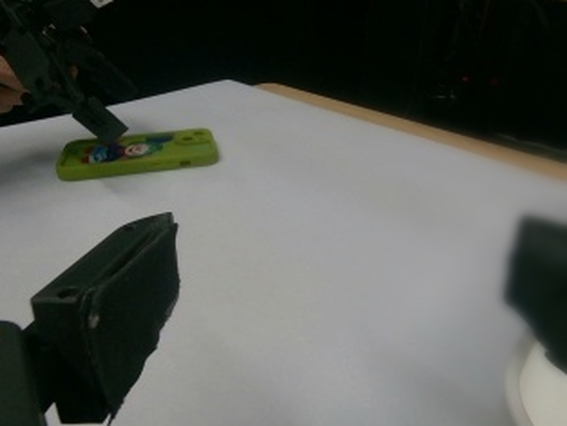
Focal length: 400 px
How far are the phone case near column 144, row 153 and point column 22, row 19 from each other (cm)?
14.1 cm
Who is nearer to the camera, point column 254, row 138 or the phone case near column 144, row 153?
the phone case near column 144, row 153
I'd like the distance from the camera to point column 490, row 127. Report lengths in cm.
161.0 cm
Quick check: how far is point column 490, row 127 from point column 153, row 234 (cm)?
180.7 cm
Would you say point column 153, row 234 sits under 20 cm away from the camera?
yes
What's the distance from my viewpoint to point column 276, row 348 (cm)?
21.2 cm
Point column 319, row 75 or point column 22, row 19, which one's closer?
point column 22, row 19
